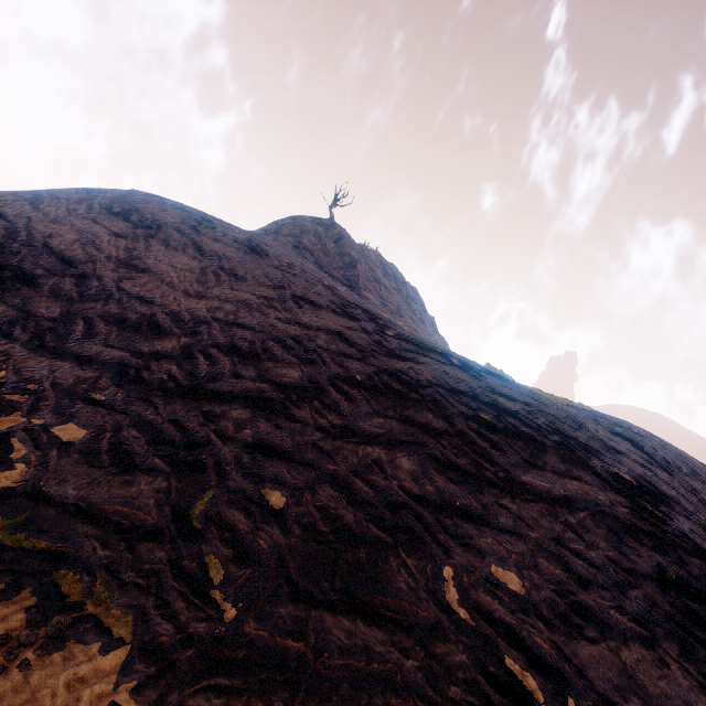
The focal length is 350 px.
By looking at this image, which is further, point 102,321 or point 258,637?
point 102,321

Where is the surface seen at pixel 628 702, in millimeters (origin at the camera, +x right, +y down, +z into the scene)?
(2500, 3172, 3207)

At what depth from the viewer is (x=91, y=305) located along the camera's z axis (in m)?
9.01

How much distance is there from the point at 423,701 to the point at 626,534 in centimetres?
456

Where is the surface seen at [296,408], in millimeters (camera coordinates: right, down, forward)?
(-1074, 1054, 6676)

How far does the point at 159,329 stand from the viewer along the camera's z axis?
28.5 feet

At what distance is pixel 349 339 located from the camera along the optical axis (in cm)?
1023

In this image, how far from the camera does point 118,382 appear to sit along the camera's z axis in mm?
6500

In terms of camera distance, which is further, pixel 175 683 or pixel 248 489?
pixel 248 489

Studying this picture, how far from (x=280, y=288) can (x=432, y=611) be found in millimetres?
10749

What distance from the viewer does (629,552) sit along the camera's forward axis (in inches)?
203

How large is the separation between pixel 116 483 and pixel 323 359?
5149mm

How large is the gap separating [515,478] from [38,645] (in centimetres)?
622

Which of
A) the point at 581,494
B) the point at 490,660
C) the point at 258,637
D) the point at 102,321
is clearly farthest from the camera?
the point at 102,321

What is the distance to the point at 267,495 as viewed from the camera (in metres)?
4.59

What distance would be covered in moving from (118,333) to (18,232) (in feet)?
20.0

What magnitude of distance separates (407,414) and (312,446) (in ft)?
7.67

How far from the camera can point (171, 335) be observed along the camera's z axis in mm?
8523

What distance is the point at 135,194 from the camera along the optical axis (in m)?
16.2

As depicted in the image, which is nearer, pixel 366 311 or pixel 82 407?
pixel 82 407

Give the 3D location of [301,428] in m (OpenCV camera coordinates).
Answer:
(-0.89, 1.32, 6.14)

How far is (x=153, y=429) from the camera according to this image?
543 cm

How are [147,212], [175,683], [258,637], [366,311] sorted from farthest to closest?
[147,212]
[366,311]
[258,637]
[175,683]
